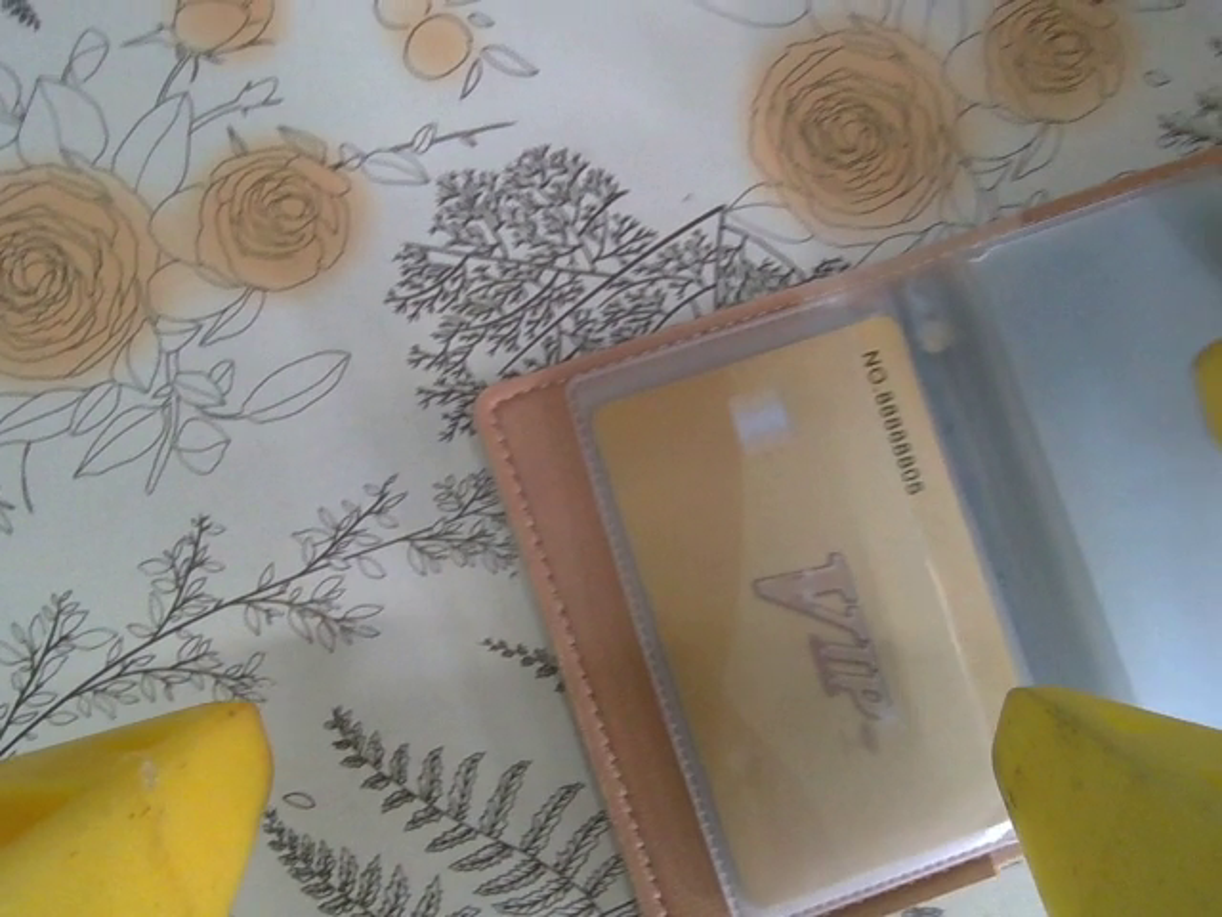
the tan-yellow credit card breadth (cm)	5.6
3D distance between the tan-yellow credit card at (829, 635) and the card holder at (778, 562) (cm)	1.5
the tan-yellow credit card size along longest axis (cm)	8.9
